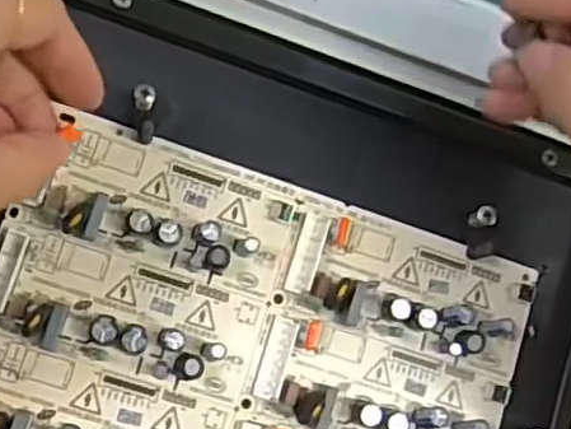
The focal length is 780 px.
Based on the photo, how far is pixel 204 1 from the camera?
32.0 cm

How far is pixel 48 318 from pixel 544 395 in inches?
7.73

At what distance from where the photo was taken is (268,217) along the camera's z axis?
310mm

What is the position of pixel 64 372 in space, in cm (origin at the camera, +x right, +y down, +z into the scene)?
(-8.3, 5.9, 28.6)

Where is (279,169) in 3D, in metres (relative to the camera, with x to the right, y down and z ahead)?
(-0.003, -0.018, 0.317)

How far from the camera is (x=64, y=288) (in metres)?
0.289

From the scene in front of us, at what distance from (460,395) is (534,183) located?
0.305 ft

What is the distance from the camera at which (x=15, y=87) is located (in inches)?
9.87

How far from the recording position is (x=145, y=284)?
0.296 meters

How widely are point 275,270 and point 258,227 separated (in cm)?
1.8

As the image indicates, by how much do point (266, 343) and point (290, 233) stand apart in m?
0.044

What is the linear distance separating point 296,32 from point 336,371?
5.35 inches

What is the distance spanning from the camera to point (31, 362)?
0.283 m

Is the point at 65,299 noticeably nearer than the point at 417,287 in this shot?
Yes

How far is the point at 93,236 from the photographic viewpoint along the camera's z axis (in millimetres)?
287

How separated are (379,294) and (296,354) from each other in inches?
1.62

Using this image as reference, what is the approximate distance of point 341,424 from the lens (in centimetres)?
30.5

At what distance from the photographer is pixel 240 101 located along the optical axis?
31.5cm

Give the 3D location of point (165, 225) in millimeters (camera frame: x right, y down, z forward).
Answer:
(-45, 4, 291)
